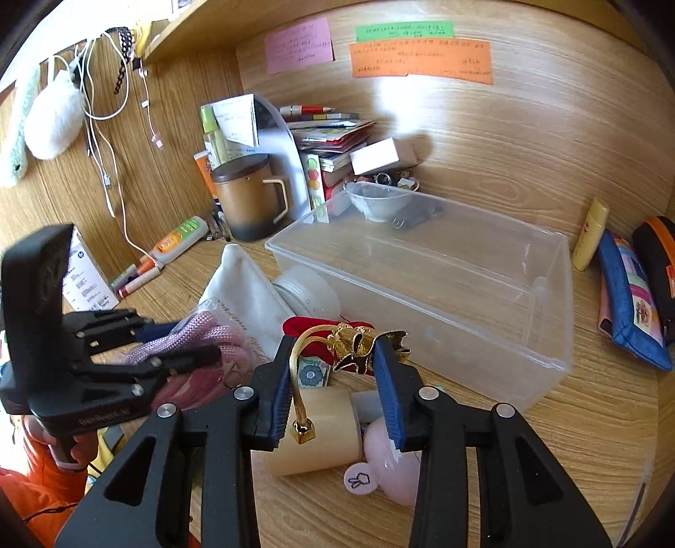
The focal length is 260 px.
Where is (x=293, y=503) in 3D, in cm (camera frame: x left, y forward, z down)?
(2.8, 12.9, 15.4)

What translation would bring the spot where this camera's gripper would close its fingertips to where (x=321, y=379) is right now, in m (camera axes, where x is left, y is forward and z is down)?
(0.010, 0.064, 0.041)

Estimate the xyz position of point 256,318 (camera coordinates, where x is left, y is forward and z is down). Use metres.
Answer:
(0.061, 0.199, 0.030)

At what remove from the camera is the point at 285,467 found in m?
0.122

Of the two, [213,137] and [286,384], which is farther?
[213,137]

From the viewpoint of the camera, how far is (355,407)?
139 mm

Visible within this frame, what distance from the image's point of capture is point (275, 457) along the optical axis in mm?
122

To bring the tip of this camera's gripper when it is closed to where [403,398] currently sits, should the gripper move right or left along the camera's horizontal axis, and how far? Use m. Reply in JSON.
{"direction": "right", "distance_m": 0.021}

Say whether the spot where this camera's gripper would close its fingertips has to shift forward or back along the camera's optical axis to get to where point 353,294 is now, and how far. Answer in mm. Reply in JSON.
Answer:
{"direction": "forward", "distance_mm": 64}

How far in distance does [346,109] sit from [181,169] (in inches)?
12.34

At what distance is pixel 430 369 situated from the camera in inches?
7.65

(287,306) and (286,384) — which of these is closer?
(286,384)

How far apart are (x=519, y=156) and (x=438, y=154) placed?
0.400 feet

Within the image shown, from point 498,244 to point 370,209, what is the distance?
0.174 meters

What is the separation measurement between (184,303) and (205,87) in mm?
406

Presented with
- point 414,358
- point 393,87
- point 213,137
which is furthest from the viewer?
point 213,137

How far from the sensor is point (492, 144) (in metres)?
0.271

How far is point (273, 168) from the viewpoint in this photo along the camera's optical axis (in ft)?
1.182

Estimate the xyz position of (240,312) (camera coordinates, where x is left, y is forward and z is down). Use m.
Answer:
(0.074, 0.198, 0.026)

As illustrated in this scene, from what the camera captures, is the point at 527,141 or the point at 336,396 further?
the point at 527,141

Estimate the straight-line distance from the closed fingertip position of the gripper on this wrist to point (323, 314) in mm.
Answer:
70

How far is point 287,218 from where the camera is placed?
413mm

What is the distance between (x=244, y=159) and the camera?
341mm

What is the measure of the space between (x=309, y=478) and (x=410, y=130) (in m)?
0.427

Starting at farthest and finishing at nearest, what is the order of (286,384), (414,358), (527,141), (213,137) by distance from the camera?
1. (213,137)
2. (527,141)
3. (414,358)
4. (286,384)

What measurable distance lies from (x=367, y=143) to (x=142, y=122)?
0.389 m

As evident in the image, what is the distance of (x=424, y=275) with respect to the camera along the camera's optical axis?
280 mm
